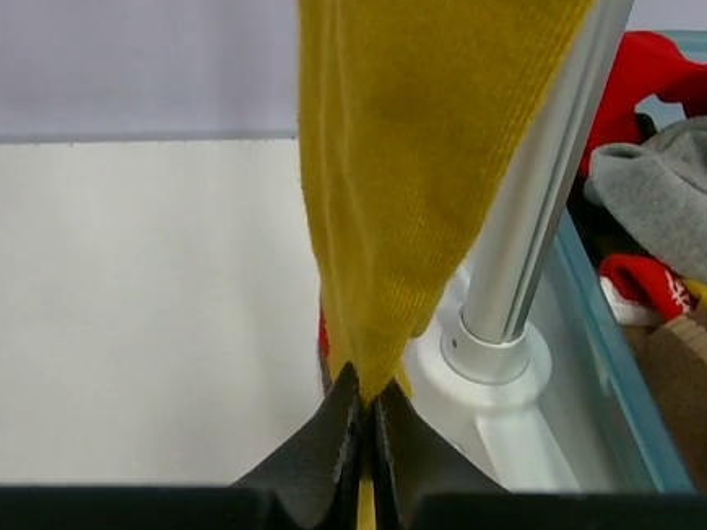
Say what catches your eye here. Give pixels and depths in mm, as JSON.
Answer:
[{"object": "post", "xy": [542, 192], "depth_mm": 184}, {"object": "yellow sock", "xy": [428, 111], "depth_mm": 86}]

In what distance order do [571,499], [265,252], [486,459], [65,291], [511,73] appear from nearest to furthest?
[571,499]
[511,73]
[486,459]
[65,291]
[265,252]

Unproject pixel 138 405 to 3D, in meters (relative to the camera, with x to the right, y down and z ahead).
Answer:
(-0.083, 0.055, 0.248)

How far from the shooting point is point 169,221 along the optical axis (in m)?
0.329

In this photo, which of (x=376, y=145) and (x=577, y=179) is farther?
(x=577, y=179)

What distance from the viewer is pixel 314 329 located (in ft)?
0.939

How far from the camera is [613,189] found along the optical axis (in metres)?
0.271

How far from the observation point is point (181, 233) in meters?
0.324

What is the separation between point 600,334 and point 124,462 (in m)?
0.173

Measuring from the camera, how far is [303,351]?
0.906 feet

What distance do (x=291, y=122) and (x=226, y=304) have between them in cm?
16.7

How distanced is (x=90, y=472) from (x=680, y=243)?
24.2 cm

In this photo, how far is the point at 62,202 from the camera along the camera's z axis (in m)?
0.332

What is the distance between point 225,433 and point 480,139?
190mm

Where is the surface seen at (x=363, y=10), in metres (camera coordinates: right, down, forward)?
(0.001, -0.033, 0.085)

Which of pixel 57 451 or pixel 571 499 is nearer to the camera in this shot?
pixel 571 499

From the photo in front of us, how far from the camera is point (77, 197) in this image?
1.100 feet

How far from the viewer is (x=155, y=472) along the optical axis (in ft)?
0.751
